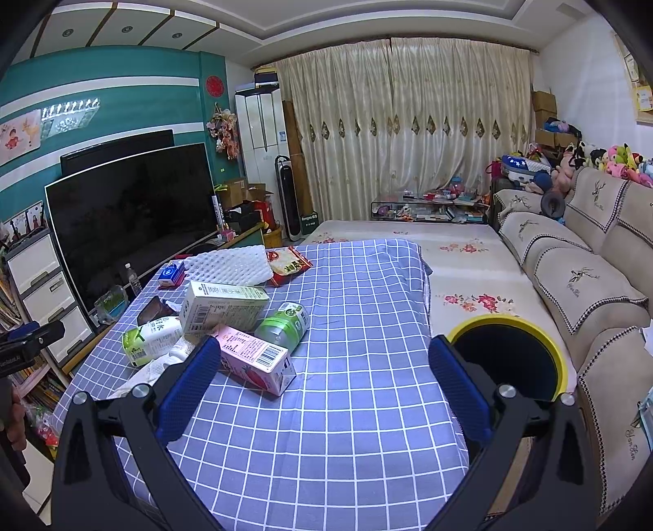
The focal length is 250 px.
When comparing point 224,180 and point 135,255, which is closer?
point 135,255

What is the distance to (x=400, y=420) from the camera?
0.688 feet

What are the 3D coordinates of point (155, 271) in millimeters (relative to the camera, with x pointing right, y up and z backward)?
(-1208, -23, -1515)

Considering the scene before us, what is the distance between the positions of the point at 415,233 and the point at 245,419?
2101mm

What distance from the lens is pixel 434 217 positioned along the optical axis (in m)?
2.272

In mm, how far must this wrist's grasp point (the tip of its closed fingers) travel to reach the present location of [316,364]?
189

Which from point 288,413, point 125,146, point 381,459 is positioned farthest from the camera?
point 125,146

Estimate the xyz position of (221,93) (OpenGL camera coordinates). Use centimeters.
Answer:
(-109.9, 188.2, -205.8)

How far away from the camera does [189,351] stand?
283 mm

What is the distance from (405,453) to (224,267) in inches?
13.19

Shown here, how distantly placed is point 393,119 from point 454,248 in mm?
1595

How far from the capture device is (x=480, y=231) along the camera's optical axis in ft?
6.375

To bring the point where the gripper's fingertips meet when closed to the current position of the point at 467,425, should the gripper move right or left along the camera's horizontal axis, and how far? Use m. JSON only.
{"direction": "right", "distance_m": 0.048}

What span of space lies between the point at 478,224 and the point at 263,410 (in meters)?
2.504

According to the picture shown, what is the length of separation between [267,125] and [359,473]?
278.6 cm

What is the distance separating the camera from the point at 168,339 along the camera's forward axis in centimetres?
31.8

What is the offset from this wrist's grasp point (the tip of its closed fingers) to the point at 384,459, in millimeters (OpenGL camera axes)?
(54, -137, -45)

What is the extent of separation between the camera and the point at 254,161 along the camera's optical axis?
2421 millimetres

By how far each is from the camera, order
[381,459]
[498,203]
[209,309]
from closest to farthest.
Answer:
[381,459] < [209,309] < [498,203]

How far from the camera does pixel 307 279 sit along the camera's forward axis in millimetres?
489

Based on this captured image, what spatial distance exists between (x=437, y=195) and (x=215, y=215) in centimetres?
220.0

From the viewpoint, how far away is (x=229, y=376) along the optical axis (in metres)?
0.288

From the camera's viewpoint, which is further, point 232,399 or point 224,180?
point 224,180

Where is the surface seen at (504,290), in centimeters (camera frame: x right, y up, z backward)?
(101.2, -12.3, -114.3)

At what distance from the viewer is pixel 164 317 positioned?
1.126 ft

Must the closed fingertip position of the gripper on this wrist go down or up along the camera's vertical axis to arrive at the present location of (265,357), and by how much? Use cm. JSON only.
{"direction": "down", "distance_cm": 6.0}
